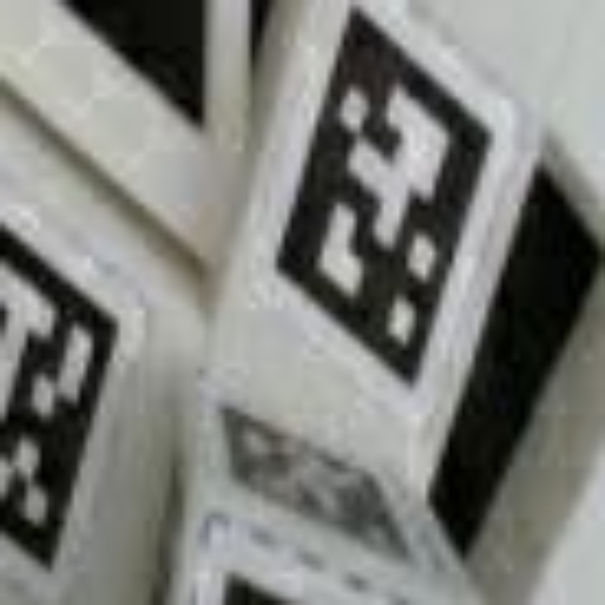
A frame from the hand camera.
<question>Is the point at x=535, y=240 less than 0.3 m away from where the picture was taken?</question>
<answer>Yes.</answer>
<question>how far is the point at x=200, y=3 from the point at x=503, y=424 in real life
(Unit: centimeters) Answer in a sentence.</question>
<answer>In the real scene, the point at x=503, y=424 and the point at x=200, y=3 are separated by 9 cm, point to point.</answer>
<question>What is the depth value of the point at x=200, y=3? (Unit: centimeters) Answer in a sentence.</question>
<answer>In this image, the depth of the point at x=200, y=3 is roughly 22 cm.</answer>
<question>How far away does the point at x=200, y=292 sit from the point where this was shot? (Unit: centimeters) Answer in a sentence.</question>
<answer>The point at x=200, y=292 is at a depth of 13 cm.</answer>
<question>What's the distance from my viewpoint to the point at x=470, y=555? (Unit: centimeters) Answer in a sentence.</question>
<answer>The distance from the camera to the point at x=470, y=555 is 24 cm.</answer>
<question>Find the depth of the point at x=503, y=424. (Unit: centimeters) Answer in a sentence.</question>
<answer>From the lens, the point at x=503, y=424 is about 24 cm away.</answer>
